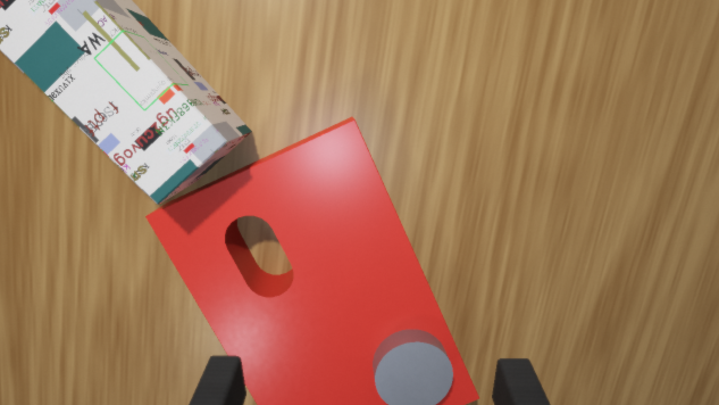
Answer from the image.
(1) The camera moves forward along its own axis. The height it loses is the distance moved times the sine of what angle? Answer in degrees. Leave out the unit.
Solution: 76
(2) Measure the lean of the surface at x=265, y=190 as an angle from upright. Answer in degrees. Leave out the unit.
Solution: 90
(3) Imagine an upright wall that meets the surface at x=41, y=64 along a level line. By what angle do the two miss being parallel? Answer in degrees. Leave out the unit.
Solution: 90
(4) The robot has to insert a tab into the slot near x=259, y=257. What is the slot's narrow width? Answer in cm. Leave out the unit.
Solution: 3
